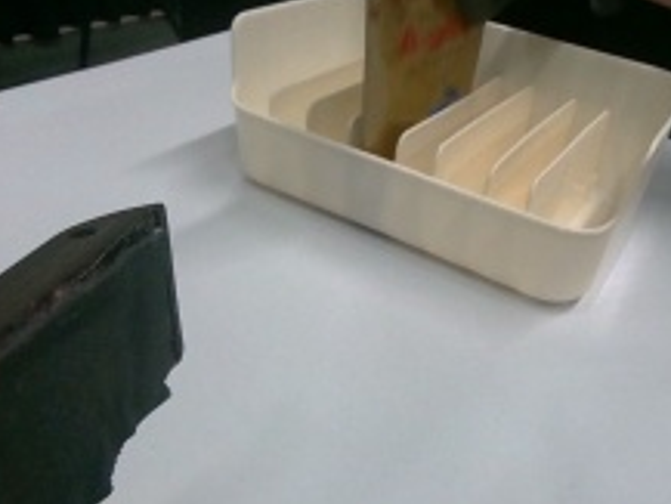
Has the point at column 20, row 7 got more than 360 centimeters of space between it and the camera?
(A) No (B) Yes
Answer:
(A)
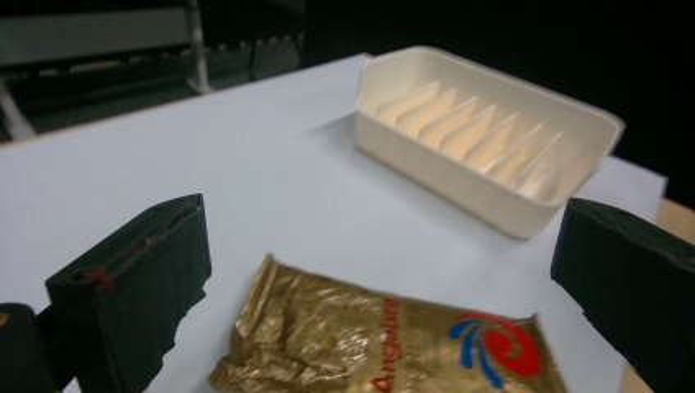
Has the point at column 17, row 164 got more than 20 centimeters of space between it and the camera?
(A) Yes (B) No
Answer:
(A)
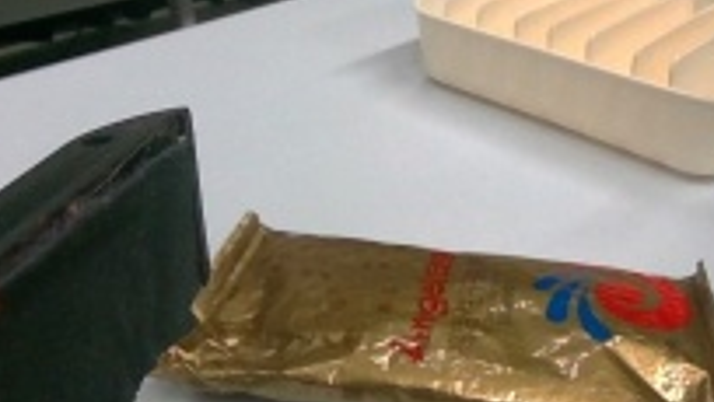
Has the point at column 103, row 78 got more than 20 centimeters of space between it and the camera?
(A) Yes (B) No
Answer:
(A)
